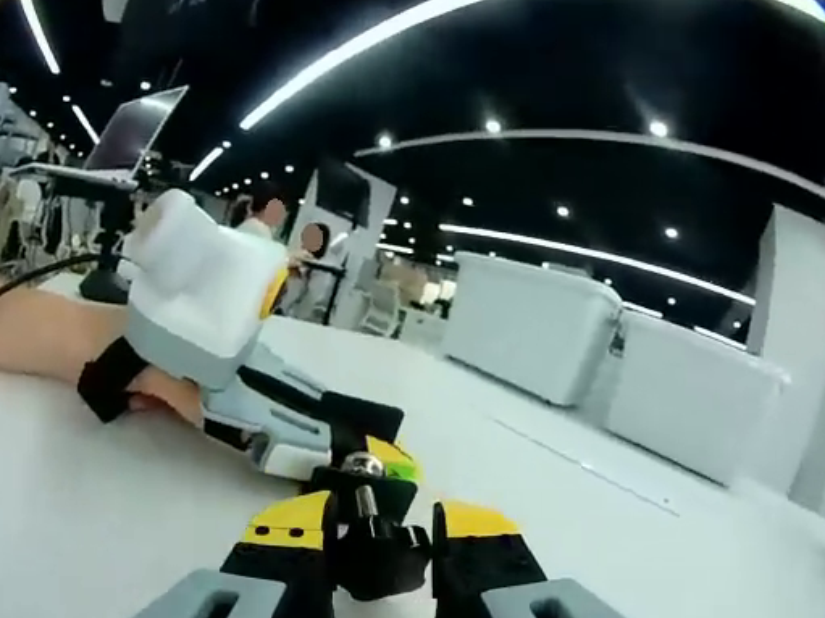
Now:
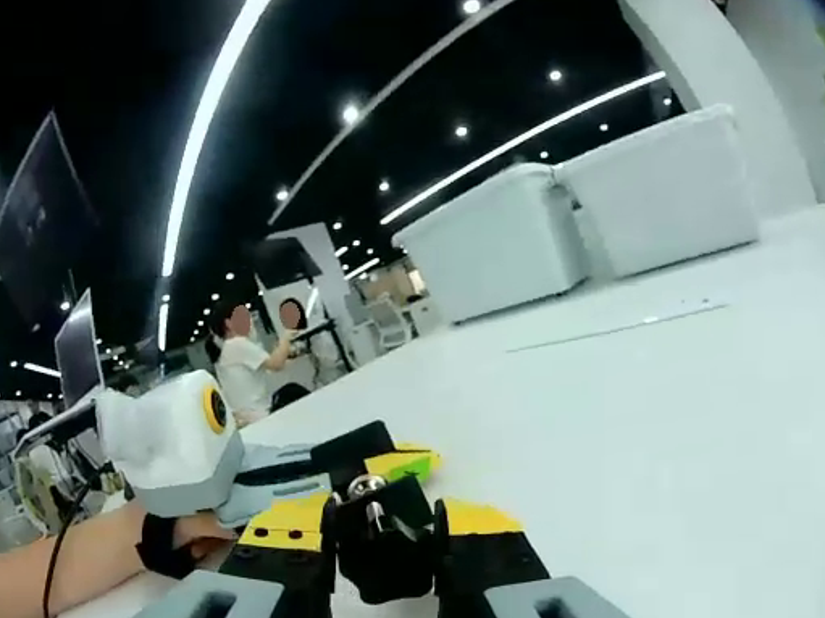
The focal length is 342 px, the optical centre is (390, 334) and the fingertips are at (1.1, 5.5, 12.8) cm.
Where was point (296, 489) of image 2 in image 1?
[295, 423]
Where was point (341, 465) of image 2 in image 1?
[343, 426]
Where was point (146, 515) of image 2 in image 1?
[118, 338]
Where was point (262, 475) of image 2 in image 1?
[263, 382]
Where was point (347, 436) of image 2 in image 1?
[368, 404]
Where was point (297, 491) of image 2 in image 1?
[297, 426]
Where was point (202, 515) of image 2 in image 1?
[183, 384]
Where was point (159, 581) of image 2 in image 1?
[74, 404]
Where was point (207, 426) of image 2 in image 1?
[259, 307]
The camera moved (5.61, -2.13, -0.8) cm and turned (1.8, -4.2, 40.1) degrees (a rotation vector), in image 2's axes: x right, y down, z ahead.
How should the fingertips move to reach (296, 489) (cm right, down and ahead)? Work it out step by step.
In image 1: (295, 423)
Lens distortion: too large to triangulate
Depth by eye ≈ 16.8 cm
Right of the camera ≈ -5.2 cm
Down from the camera ≈ 8.5 cm
From the fingertips = (right, down, depth) − fingertips = (-5.2, 8.5, 16.8) − (1.1, 5.5, 12.8) = (-6.3, 3.0, 4.0) cm
If I closed now, would that point be between the fingertips? no
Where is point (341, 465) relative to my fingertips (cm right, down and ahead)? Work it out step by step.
In image 1: (343, 426)
Lens distortion: small
Without the rotation = (343, 426) rotated by (-1.8, 4.2, -40.1) degrees = (440, 437)
Disparity in x = 440 − 341 = 99 px
Pixels from centre = 440 − 390 = 50 px
Depth = (focal length × move right − pixels from centre × move ahead) ÷ disparity = (342 × 5.61 − 50 × (-0.8)) ÷ 99 = (1918.62 − (-40)) ÷ 99 = 1958.62 ÷ 99 = 19.8 cm
Right of the camera ≈ -3.0 cm
Down from the camera ≈ 8.1 cm
From the fingertips = (right, down, depth) − fingertips = (-3.0, 8.1, 19.8) − (1.1, 5.5, 12.8) = (-4.1, 2.6, 7.0) cm
If I closed now, would that point be between the fingertips? no
